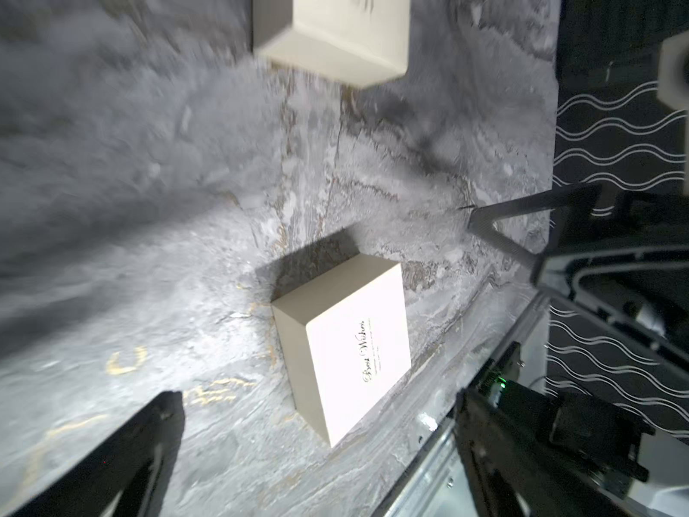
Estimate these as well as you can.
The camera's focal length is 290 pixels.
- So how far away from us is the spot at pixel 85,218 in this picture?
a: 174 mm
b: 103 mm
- b
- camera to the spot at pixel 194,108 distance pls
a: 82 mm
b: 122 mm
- b
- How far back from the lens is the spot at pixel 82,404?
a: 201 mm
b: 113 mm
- b
